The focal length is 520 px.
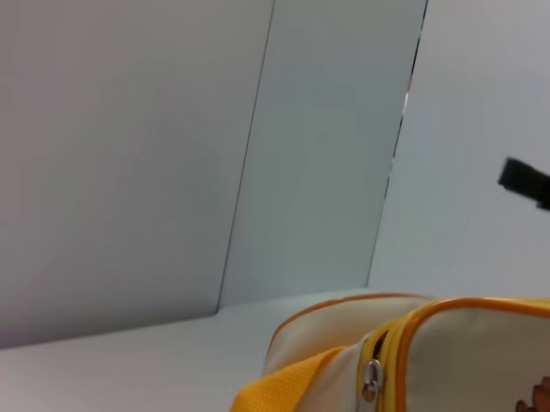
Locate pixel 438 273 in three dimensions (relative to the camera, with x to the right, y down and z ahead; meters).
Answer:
(0.298, 0.115, 0.928)

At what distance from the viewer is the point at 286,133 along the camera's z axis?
0.71m

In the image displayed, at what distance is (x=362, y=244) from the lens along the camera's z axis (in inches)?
37.52

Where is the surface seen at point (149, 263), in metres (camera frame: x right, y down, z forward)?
(-0.129, 0.060, 0.565)

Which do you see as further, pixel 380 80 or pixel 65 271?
pixel 380 80

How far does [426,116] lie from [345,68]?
0.768 feet

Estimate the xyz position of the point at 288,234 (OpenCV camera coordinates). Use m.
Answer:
(0.028, 0.039, 0.765)

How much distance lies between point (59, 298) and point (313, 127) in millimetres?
425

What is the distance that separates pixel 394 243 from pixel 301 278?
0.25m

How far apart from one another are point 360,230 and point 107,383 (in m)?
0.60

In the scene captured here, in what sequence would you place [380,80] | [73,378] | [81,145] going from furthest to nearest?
[380,80] > [81,145] > [73,378]

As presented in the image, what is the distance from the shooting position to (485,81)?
893 mm

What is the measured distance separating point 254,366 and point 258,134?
293 mm

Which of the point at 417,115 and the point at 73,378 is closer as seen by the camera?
the point at 73,378

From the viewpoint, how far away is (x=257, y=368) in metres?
0.51

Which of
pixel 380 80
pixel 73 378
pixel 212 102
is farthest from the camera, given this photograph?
pixel 380 80

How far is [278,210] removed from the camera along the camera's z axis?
733 millimetres

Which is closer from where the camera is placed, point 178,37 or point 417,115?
point 178,37

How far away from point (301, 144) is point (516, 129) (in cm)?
37.8

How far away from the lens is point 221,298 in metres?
0.67

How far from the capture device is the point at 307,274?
82.8 cm

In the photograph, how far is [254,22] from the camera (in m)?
0.62

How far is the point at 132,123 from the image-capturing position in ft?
1.68
